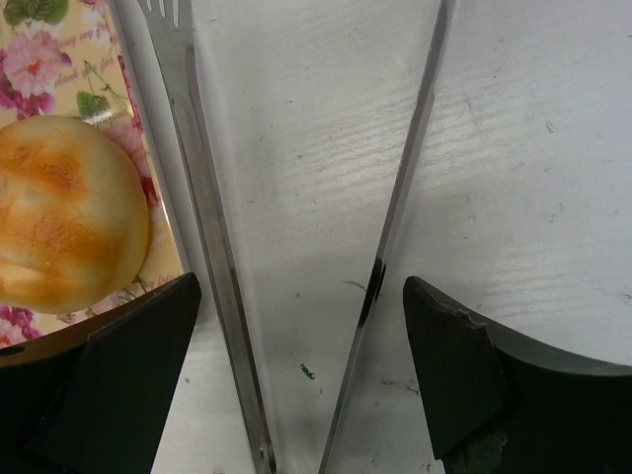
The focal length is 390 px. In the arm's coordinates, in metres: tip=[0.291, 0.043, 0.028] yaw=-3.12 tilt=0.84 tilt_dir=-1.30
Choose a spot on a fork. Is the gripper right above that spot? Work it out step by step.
Fork: pixel (172, 37)
Spot straight below the gripper: (311, 278)
Offset right in the picture ≈ -0.063 m
Offset up in the picture ≈ 0.104 m
Picture right, in the arm's axes = (cos(yaw), sin(yaw)) = (cos(-3.12), sin(-3.12)) = (-1.000, -0.022)
Picture up, in the arm's axes = (-sin(yaw), cos(yaw)) = (0.022, -1.000)
Move = offset right × picture right + offset up × picture up = -0.063 × (-1.000, -0.022) + 0.104 × (0.022, -1.000) = (0.065, -0.103) m
Goal = tip + move = (0.291, 0.043) + (0.065, -0.103) = (0.356, -0.060) m
Distance to move = √(0.065² + (-0.103)²) = 0.122 m
Lined up (within 0.02 m)? 0.122 ≥ 0.02, so no
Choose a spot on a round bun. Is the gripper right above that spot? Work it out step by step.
Round bun: pixel (73, 202)
Spot straight below the gripper: (311, 278)
Offset right in the picture ≈ -0.077 m
Offset up in the picture ≈ 0.032 m
Picture right, in the arm's axes = (cos(yaw), sin(yaw)) = (cos(-3.12), sin(-3.12)) = (-1.000, -0.022)
Picture up, in the arm's axes = (-sin(yaw), cos(yaw)) = (0.022, -1.000)
Move = offset right × picture right + offset up × picture up = -0.077 × (-1.000, -0.022) + 0.032 × (0.022, -1.000) = (0.078, -0.030) m
Goal = tip + move = (0.291, 0.043) + (0.078, -0.030) = (0.369, 0.013) m
Distance to move = √(0.078² + (-0.030)²) = 0.084 m
Lined up (within 0.02 m)? 0.084 ≥ 0.02, so no
